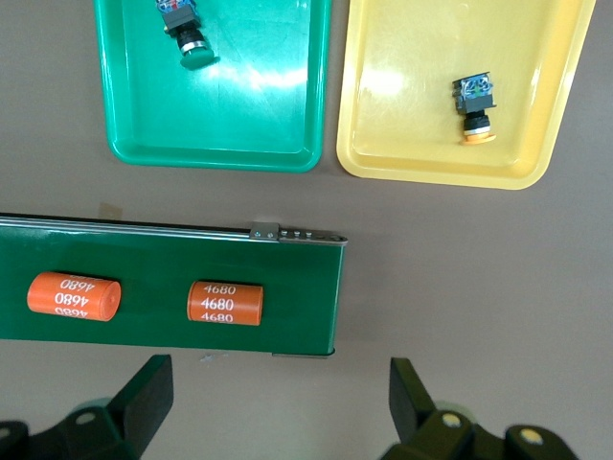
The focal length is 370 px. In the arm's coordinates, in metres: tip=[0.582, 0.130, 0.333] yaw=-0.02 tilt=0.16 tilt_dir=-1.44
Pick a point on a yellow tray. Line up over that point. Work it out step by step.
Yellow tray: pixel (409, 47)
Where the gripper would land: (291, 208)
Offset right in the image ~ 0.142 m
Offset up in the image ~ 0.193 m
Image right, in the arm's axes = (cos(yaw), sin(yaw)) = (cos(-0.02), sin(-0.02)) = (1.000, -0.020)
Image up, in the arm's axes = (-sin(yaw), cos(yaw)) = (0.020, 1.000)
Move = offset right * image right + offset up * image up = 0.142 * (1.000, -0.020) + 0.193 * (0.020, 1.000) = (0.146, 0.190) m
Target = tip + move = (0.582, 0.130) + (0.146, 0.190) = (0.728, 0.320) m
Distance to move = sqrt(0.146**2 + 0.190**2) = 0.240 m
Lined up before moving (within 0.02 m)? 0.240 >= 0.02, so no
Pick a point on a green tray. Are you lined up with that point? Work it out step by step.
Green tray: pixel (243, 112)
Where the gripper would land: (291, 208)
Offset right in the image ~ -0.056 m
Offset up in the image ~ 0.121 m
Image right, in the arm's axes = (cos(yaw), sin(yaw)) = (cos(-0.02), sin(-0.02)) = (1.000, -0.020)
Image up, in the arm's axes = (-sin(yaw), cos(yaw)) = (0.020, 1.000)
Move = offset right * image right + offset up * image up = -0.056 * (1.000, -0.020) + 0.121 * (0.020, 1.000) = (-0.054, 0.122) m
Target = tip + move = (0.582, 0.130) + (-0.054, 0.122) = (0.528, 0.252) m
Distance to move = sqrt((-0.054)**2 + 0.122**2) = 0.133 m
Lined up (within 0.02 m)? 0.133 >= 0.02, so no
